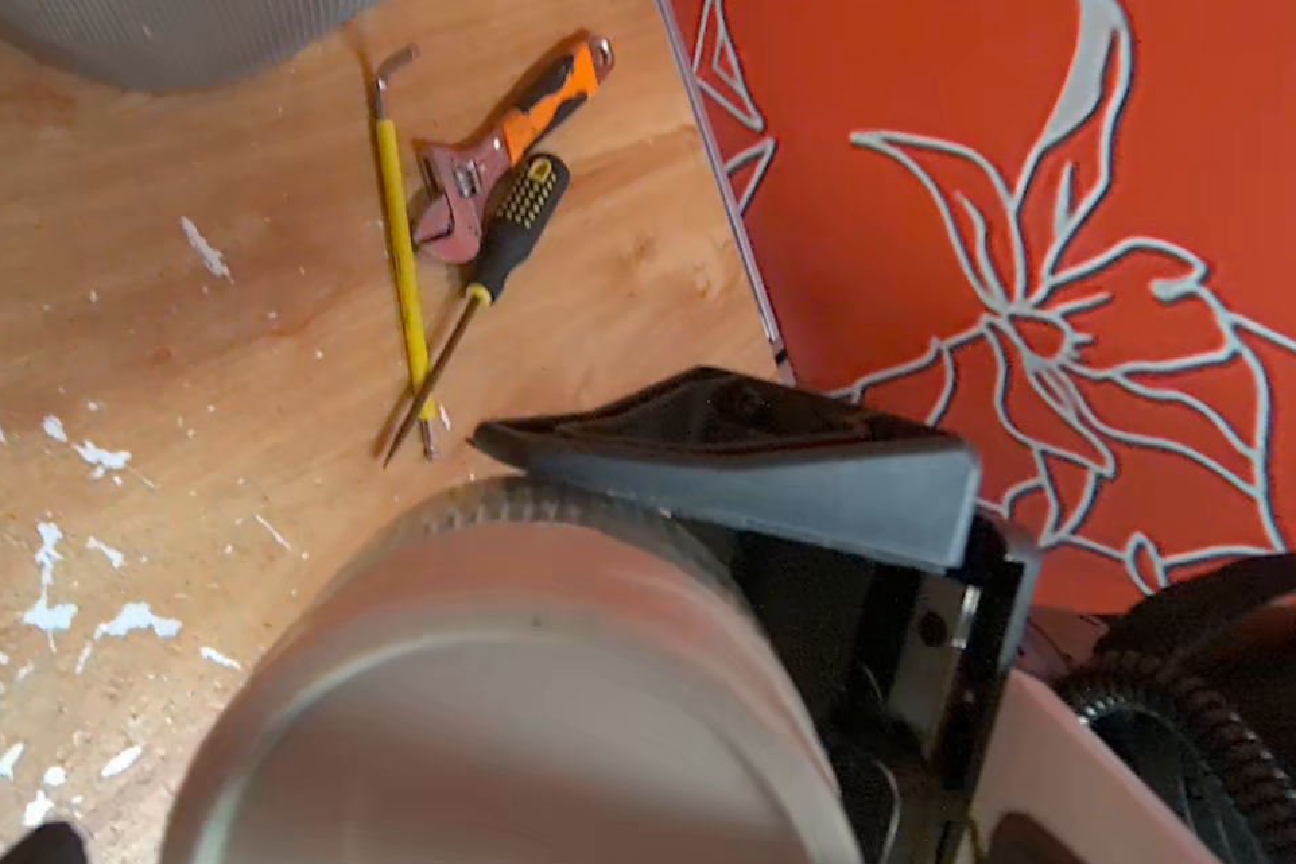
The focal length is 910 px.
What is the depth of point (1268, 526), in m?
0.58
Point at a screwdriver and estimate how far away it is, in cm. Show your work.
Location: (523, 205)
Opposite edges: (388, 442), (553, 155)
Apparent size = √((553 - 388)² + (442 - 155)²) = 331 px
Actual size ≈ 17.5 cm
Depth = focal length × actual size / apparent size = 910 × 17.5 / 331 = 48.1 cm
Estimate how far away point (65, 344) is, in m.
0.34
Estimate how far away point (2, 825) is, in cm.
30.9
